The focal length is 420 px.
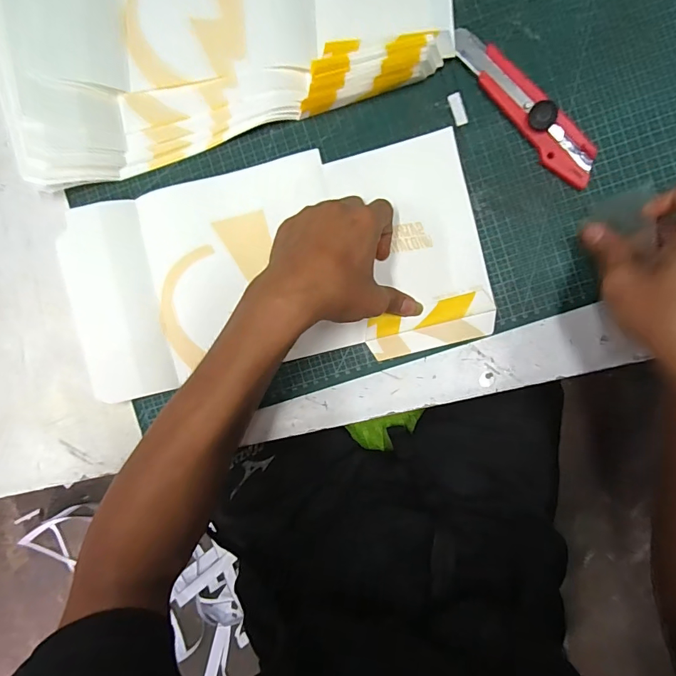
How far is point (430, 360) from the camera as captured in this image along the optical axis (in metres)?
0.369

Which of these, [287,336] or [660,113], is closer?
[287,336]

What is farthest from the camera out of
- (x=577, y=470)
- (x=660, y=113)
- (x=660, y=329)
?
(x=577, y=470)

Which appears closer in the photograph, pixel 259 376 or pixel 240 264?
pixel 259 376

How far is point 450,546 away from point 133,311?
374 millimetres

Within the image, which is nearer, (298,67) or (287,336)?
(287,336)

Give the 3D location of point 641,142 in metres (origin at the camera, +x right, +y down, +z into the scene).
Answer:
(0.255, -0.163, 0.359)

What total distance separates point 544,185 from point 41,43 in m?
0.435

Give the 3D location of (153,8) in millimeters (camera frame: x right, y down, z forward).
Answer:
(-158, -282, 379)

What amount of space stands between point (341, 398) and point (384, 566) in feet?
0.594

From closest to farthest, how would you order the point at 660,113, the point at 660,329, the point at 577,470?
the point at 660,329
the point at 660,113
the point at 577,470

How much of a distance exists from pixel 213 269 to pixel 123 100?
0.171 m

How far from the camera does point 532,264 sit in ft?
1.185

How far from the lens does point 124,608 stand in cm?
28.6

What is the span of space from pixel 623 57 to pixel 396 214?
0.749 ft

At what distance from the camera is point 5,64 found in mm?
356

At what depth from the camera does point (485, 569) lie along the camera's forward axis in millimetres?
404

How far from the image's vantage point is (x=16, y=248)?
0.410 meters

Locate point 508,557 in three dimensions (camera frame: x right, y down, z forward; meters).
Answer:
(0.170, 0.221, 0.410)

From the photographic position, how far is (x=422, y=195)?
36.8cm

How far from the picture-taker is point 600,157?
0.362 m

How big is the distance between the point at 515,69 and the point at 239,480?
0.475m

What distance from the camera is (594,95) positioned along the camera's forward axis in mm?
363
